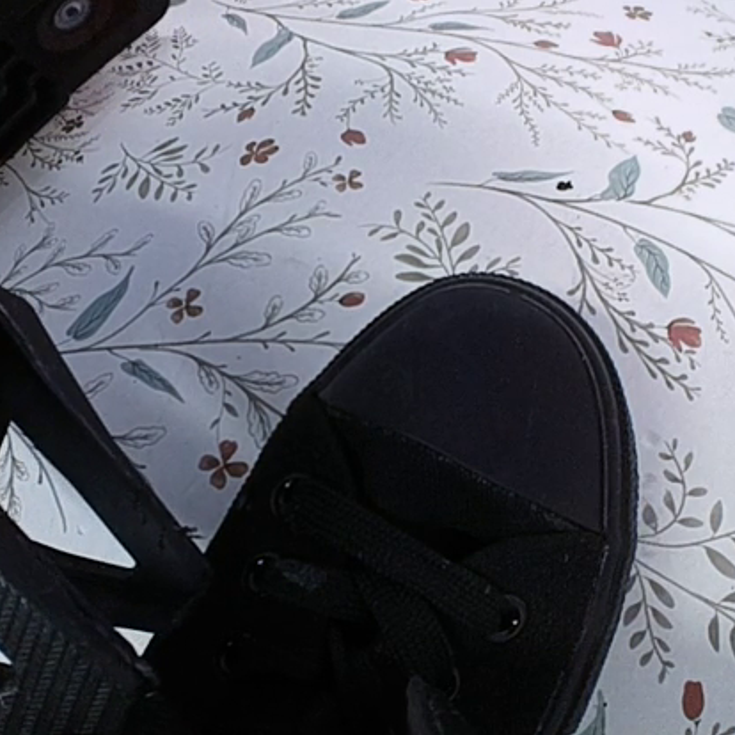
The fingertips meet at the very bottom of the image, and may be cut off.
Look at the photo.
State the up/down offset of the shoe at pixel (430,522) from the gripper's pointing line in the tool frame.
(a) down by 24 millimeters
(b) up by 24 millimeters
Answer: b
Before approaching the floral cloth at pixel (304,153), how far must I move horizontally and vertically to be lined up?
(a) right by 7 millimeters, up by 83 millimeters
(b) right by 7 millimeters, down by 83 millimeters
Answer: a
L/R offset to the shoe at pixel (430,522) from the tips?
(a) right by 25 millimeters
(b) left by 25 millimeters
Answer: a
